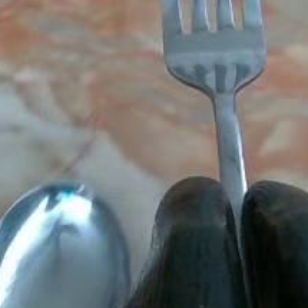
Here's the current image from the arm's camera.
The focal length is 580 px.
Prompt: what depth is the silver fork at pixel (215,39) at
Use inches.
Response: 5.5 inches.

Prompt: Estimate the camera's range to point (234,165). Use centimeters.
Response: 11.8 centimeters.

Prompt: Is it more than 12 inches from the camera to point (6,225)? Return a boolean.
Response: False

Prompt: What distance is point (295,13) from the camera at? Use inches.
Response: 10.8 inches.

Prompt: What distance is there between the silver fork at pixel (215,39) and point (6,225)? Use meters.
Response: 0.078 meters.

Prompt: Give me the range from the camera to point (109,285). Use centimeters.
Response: 16.0 centimeters.

